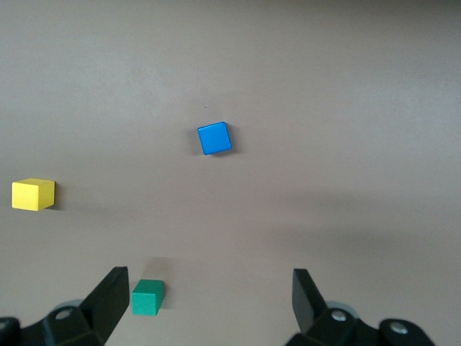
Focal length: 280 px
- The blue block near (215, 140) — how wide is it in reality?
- roughly 5.1 cm
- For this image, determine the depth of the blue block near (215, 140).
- roughly 48.9 cm
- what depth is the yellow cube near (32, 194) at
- roughly 51.0 cm
